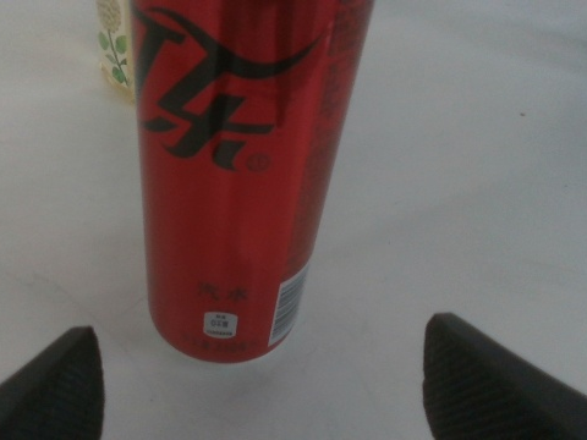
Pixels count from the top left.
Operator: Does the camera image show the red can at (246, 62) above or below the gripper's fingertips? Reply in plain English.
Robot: In the camera image, the red can at (246, 62) is above the gripper's fingertips.
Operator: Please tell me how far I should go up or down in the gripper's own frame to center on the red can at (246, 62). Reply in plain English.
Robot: Move 61 millimetres up.
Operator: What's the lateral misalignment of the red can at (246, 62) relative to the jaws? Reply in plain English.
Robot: For the red can at (246, 62): 4 millimetres to the left.
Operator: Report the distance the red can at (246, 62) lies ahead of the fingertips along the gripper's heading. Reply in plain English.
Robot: Something like 21 millimetres.
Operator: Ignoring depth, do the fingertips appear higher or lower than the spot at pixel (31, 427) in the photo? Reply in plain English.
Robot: In the photo, the fingertips appear higher than the spot at pixel (31, 427).
